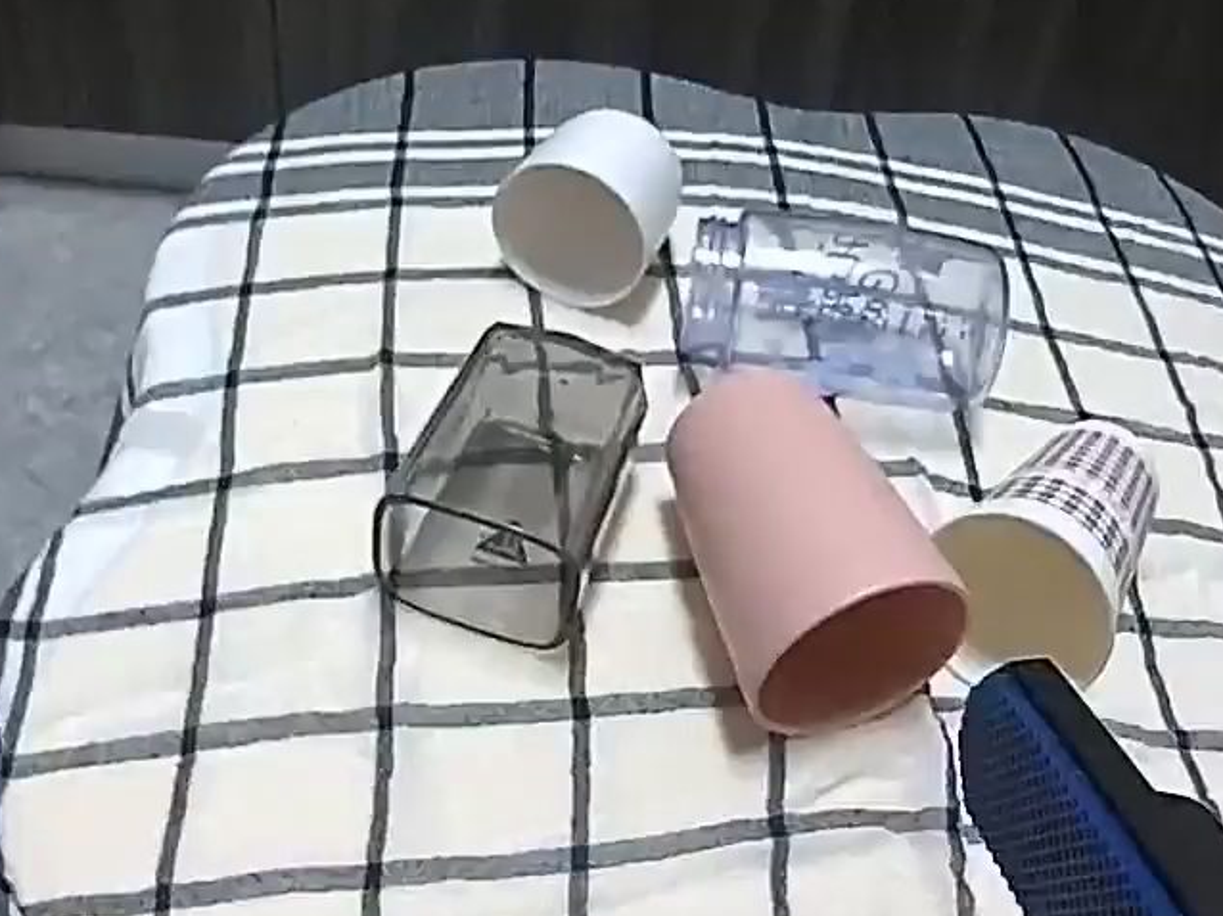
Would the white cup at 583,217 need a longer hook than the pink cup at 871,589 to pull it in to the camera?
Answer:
yes
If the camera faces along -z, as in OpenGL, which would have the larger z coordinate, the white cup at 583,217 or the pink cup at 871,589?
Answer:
the pink cup
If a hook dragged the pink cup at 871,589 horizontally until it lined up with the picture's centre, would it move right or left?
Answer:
left
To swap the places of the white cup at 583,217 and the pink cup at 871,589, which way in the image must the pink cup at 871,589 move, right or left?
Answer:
left
